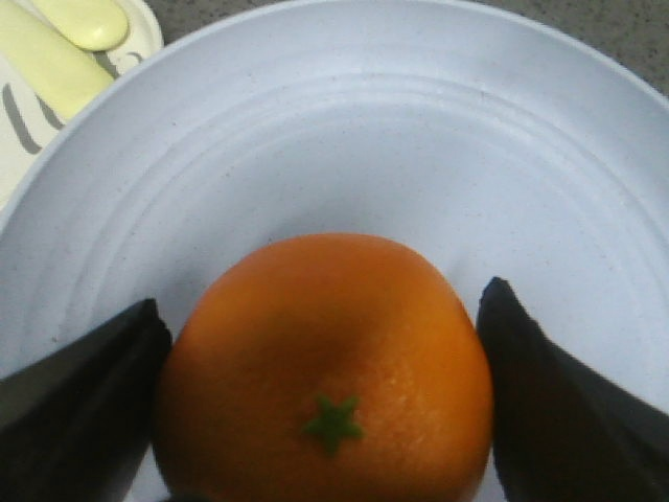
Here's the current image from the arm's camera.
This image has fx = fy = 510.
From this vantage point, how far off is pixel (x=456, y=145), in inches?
6.9 in

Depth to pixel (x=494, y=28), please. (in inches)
6.5 in

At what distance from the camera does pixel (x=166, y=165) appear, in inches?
6.4 in

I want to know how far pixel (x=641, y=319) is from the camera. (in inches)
6.2 in

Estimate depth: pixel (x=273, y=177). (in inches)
6.8 in

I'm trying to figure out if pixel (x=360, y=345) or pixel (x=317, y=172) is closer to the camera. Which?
pixel (x=360, y=345)

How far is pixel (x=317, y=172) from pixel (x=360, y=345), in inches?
3.7 in

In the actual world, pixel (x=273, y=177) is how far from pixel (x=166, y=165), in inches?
1.3 in

